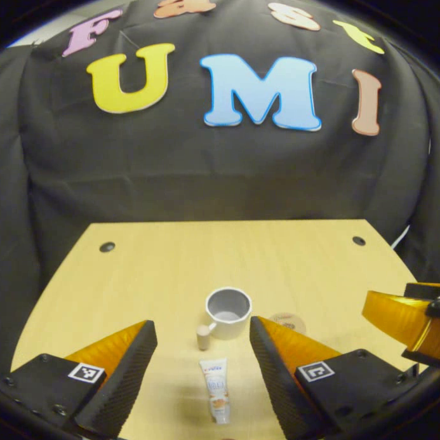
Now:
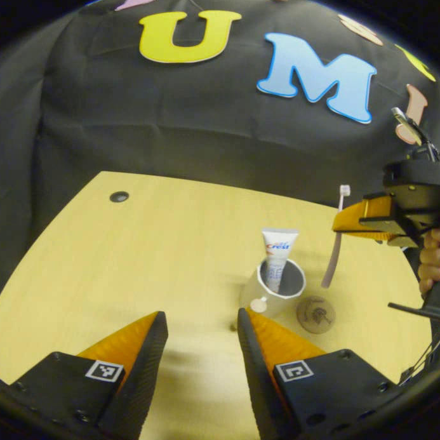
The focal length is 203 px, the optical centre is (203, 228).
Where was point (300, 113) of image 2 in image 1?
[249, 138]
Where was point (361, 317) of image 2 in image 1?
[336, 325]
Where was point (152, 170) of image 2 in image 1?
[135, 216]
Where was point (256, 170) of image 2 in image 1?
[221, 202]
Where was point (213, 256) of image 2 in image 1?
[181, 285]
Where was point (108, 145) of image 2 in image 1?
[95, 199]
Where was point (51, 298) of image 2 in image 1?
[57, 325]
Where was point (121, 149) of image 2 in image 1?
[106, 202]
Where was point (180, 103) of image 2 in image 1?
[141, 156]
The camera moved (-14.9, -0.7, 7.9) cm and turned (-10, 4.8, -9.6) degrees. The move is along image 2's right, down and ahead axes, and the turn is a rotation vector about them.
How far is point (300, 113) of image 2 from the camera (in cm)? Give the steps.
Match in image 1: (249, 138)
Lens distortion: too large to triangulate
Depth by eye ≈ 48.4 cm
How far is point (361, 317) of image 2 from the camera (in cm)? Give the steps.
Match in image 1: (336, 325)
Lens distortion: too large to triangulate
Depth by eye ≈ 33.9 cm
